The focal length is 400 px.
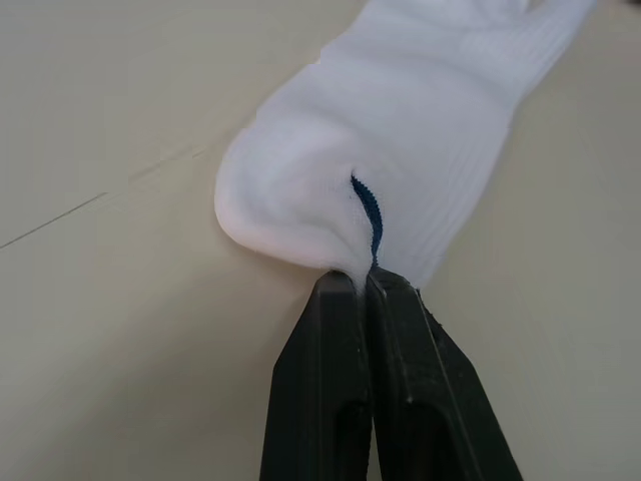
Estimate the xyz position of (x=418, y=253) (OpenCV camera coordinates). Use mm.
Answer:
(27, 4, 109)

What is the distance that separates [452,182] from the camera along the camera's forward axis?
12.2 cm

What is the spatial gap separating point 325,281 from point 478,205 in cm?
6.9

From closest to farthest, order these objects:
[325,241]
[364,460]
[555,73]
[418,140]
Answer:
[364,460]
[325,241]
[418,140]
[555,73]

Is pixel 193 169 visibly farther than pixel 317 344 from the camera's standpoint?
Yes

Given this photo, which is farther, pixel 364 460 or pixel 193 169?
pixel 193 169

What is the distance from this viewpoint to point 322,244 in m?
0.090

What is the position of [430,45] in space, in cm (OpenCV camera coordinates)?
(4.3, -7.6, 15.5)

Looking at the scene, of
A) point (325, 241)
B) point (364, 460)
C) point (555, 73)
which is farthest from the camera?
point (555, 73)

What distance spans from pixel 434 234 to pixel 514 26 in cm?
11.9

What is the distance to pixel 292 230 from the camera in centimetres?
9.3

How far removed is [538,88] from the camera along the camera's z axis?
0.540ft

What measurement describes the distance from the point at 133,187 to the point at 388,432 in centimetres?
9.6

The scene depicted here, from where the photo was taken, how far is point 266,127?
11.7cm

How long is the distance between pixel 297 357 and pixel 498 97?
13.3cm

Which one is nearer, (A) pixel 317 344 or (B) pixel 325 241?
(A) pixel 317 344

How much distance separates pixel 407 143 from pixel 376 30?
66 mm

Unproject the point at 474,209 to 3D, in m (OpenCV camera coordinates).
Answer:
(0.047, -0.009, 0.122)

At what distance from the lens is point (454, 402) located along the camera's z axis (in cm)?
5.7

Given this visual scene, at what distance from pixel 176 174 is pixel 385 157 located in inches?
2.49

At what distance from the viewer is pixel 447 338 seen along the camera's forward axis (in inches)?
2.63

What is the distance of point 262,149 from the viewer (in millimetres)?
111

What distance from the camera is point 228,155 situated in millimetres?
110
